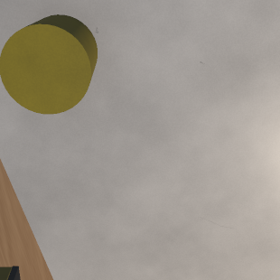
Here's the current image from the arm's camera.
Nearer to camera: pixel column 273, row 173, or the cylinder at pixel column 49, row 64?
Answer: the cylinder at pixel column 49, row 64
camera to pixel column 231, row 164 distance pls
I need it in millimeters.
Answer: about 252 millimeters
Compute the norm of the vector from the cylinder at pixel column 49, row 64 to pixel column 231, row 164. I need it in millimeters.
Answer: about 146 millimeters
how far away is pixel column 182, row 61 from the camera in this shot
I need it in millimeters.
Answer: about 220 millimeters
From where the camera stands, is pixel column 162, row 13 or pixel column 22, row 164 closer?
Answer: pixel column 162, row 13
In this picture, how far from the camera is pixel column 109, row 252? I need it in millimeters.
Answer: about 279 millimeters
